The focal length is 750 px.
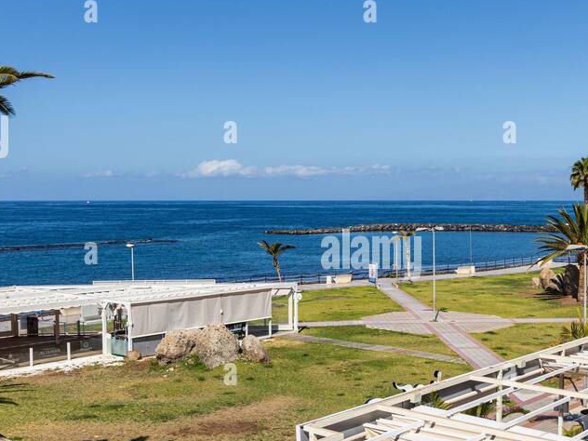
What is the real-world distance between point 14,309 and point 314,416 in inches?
623

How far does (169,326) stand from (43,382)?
7.64 m

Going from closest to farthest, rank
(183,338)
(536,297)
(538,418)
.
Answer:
(538,418) → (183,338) → (536,297)

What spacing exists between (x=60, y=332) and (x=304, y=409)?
900 inches

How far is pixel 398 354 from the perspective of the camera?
38.0 m

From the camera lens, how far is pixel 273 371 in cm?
3468

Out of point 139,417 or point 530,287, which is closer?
point 139,417

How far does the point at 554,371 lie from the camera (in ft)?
66.0

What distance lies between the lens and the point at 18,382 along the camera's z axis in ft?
108

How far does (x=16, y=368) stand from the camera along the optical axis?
3480 centimetres

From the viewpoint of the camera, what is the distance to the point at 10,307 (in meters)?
35.1

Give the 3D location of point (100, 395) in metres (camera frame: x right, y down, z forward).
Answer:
(-7.73, 7.10, 30.66)

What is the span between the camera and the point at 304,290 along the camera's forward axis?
6908cm

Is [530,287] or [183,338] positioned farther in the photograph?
[530,287]

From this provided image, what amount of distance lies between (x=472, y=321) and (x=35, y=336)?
26414 millimetres

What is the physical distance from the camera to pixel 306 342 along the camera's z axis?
41851 mm

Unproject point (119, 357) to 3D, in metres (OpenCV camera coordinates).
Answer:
(-8.52, 6.80, 37.54)

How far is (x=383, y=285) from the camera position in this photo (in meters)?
70.4

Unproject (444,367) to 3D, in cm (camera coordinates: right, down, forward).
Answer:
(711, 698, 3467)

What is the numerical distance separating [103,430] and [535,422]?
14434 mm

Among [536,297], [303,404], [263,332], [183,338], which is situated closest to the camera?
[303,404]

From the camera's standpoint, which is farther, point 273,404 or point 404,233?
point 404,233

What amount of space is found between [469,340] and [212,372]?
15458mm
